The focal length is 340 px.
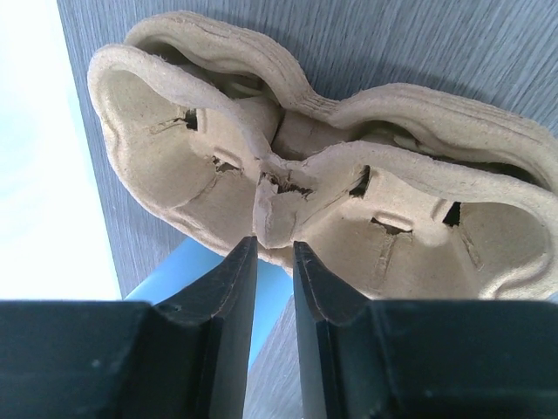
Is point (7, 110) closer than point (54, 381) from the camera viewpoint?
No

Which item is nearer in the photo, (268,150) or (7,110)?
(268,150)

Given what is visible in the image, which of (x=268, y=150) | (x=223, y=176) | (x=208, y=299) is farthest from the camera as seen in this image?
(x=223, y=176)

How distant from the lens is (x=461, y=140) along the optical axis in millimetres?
117

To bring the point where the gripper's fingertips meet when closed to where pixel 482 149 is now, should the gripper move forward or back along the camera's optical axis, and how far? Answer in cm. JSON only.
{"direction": "back", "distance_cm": 3.3}

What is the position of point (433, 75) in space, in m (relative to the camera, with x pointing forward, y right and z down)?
(0.163, 0.074, -0.064)

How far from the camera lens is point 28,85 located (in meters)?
0.286

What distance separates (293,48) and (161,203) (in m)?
0.112

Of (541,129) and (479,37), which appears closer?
(541,129)

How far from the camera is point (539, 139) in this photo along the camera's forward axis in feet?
0.366

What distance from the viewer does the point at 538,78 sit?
0.146 meters

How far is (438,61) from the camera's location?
159mm

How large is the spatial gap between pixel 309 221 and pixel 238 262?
1.88 inches

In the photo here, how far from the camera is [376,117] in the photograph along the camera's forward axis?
5.02 inches

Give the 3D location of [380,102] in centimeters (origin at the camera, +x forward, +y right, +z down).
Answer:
(12.3, 3.6, -3.8)

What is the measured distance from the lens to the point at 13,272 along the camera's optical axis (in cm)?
36.4

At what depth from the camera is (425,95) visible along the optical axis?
12.2cm

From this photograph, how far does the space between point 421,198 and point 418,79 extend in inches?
2.32

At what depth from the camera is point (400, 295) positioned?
167 mm

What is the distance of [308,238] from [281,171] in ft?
0.148

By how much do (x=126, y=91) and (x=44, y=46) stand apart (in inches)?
6.98

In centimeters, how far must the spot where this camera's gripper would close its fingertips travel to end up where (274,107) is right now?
6.3

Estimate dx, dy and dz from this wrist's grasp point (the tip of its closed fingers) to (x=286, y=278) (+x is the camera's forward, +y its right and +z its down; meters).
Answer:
(0.134, 0.008, 0.039)

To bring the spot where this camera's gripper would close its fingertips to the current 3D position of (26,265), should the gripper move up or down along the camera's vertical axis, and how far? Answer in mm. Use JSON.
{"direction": "down", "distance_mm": 45}

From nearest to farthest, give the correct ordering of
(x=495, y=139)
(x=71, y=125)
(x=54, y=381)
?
(x=54, y=381)
(x=495, y=139)
(x=71, y=125)

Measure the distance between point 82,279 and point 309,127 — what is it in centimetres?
45.1

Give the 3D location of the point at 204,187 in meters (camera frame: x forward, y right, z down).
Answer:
(0.200, -0.044, -0.013)
